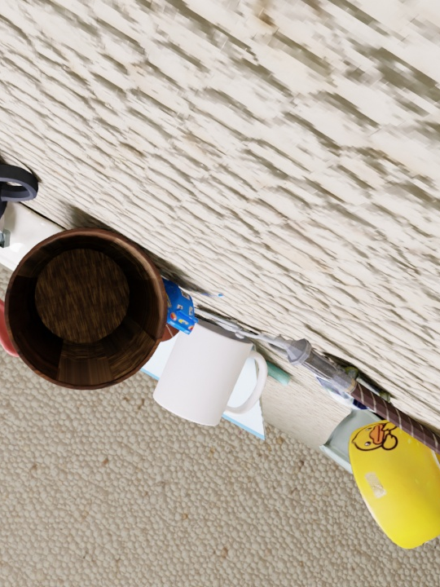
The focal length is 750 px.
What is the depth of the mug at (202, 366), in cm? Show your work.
Edges: (168, 358), (260, 396)
True size ≈ 10.4 cm
Apparent size = sqrt((260 - 168)^2 + (396 - 358)^2) = 100 px
Distance = focal length * true size / apparent size = 750 * 10.4 / 100 = 78.0 cm
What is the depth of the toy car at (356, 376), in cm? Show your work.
Edges: (337, 360), (388, 400)
True size ≈ 5.3 cm
Apparent size = sqrt((388 - 337)^2 + (400 - 360)^2) = 65 px
Distance = focal length * true size / apparent size = 750 * 5.3 / 65 = 61.2 cm
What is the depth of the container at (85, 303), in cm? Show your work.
Edges: (3, 307), (168, 307)
True size ≈ 15.1 cm
Apparent size = 168 - 3 = 165 px
Distance = focal length * true size / apparent size = 750 * 15.1 / 165 = 68.6 cm
